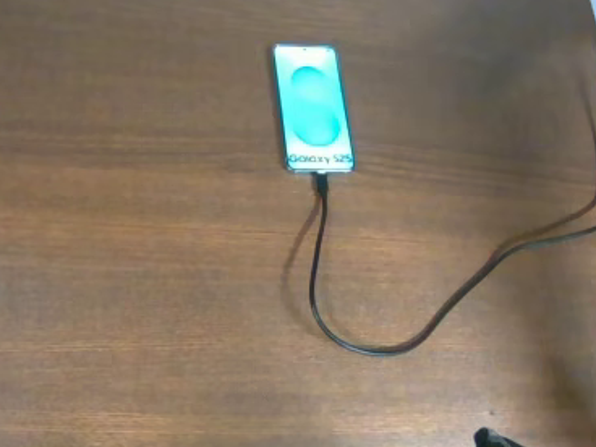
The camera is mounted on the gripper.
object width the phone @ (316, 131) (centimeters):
7
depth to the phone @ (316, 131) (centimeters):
53
